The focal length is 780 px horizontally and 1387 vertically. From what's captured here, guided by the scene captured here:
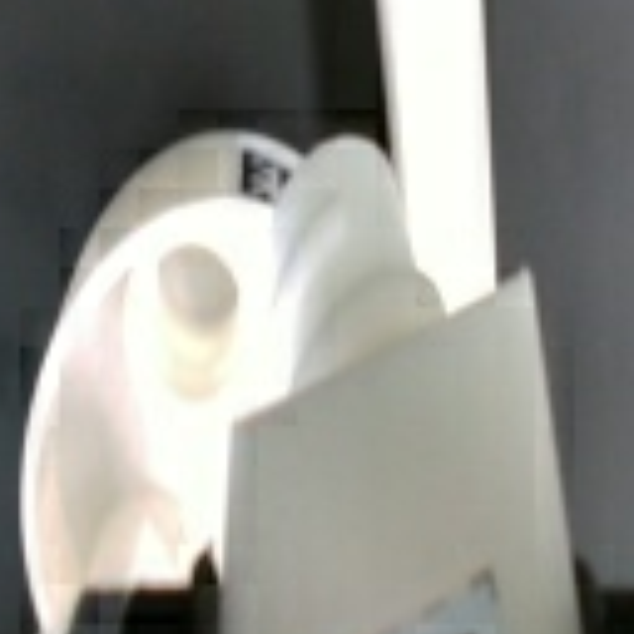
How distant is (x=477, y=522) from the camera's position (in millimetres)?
78

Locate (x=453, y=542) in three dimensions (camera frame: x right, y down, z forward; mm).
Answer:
(13, 12, 77)

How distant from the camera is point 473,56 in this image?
179 mm

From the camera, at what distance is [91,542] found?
0.726 ft

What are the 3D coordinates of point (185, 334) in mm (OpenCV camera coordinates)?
(-36, 3, 215)

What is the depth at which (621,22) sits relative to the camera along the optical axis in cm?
21.1

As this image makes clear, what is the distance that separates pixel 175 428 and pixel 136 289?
26 millimetres

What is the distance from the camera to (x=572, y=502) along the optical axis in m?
0.247

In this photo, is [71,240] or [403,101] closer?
[403,101]

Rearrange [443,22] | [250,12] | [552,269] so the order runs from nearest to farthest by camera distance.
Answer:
[443,22] → [250,12] → [552,269]

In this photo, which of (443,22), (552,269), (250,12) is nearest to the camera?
(443,22)

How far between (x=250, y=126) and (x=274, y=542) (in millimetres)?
135

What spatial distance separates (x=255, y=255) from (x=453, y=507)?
0.129 m

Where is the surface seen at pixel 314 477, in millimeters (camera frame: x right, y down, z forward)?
(0, 9, 81)

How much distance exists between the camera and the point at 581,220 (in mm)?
224

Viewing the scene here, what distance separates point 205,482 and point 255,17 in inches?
2.98

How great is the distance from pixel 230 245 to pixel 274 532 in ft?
0.392

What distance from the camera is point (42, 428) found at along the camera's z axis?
19.3cm

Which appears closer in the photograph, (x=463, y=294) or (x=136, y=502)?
(x=463, y=294)

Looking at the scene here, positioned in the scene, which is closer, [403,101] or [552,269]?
[403,101]

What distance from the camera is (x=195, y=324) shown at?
214 mm

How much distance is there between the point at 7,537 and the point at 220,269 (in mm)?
79

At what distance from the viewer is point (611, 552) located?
25.3cm
